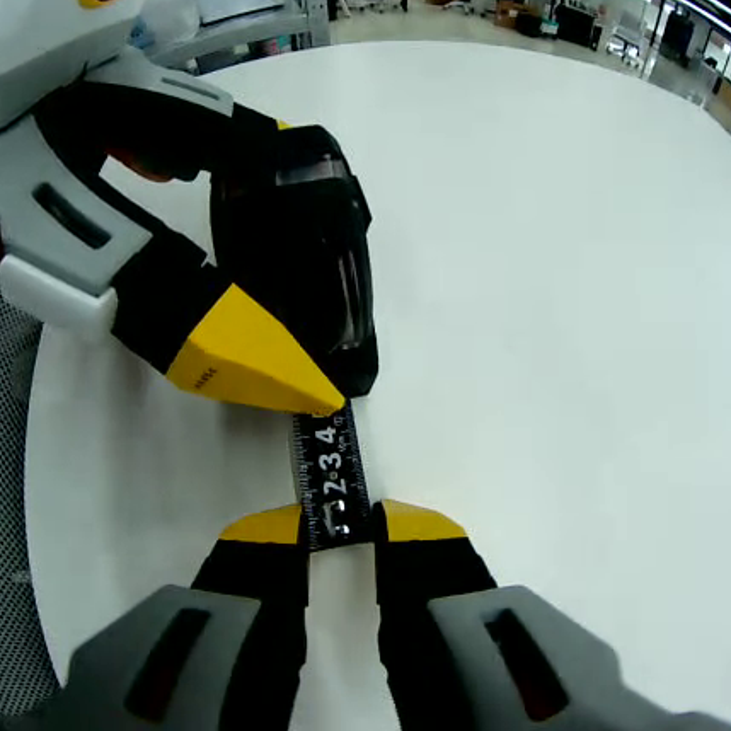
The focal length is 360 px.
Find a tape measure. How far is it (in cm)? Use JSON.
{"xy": [328, 466], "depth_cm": 11.5}
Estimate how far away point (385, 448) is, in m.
0.14
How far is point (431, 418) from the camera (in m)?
0.14
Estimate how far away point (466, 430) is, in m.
0.14
